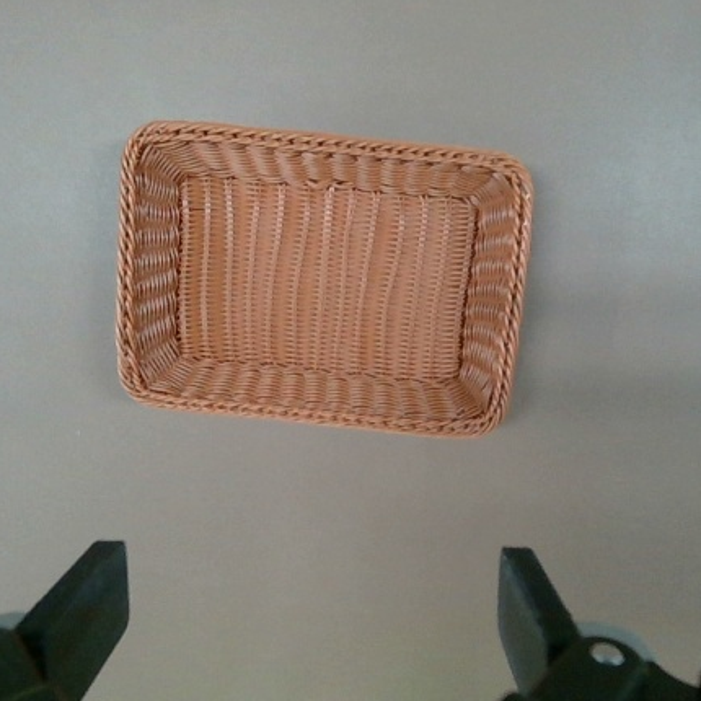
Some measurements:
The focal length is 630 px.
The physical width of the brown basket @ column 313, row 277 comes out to 24 cm.
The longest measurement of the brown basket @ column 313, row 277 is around 34 cm.
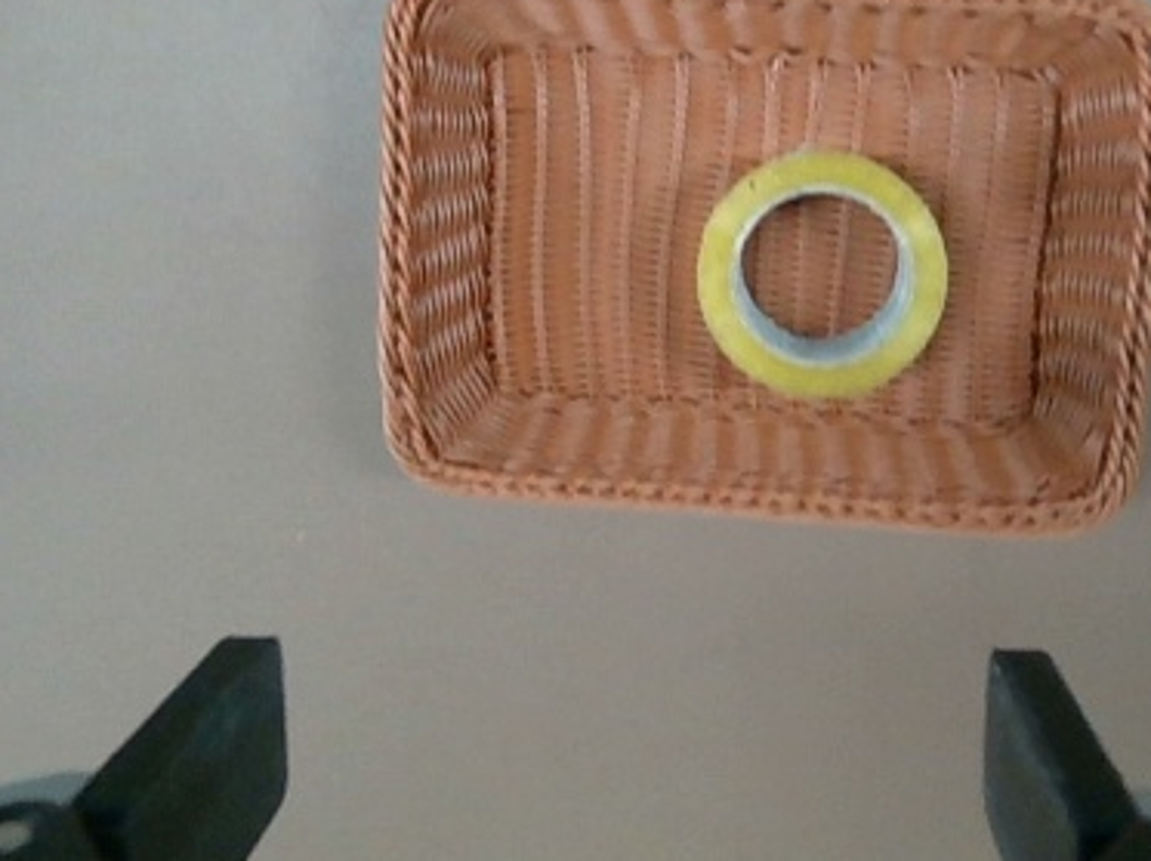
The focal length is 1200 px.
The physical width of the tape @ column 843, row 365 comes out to 11 cm.
